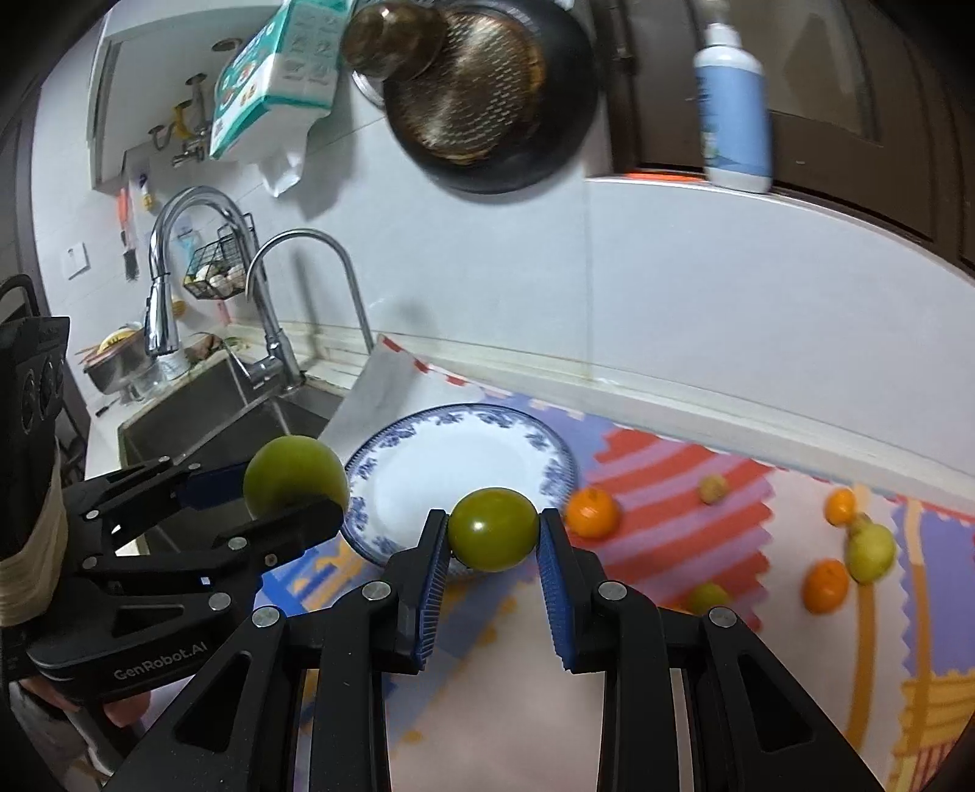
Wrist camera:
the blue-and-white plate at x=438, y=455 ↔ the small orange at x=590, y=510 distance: 172 millimeters
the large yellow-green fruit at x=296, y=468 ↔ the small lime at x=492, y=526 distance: 90 millimeters
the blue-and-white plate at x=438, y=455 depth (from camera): 376 millimeters
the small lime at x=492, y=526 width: 27 millimeters
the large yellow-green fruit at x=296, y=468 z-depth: 141 millimeters
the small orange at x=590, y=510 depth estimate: 264 millimeters
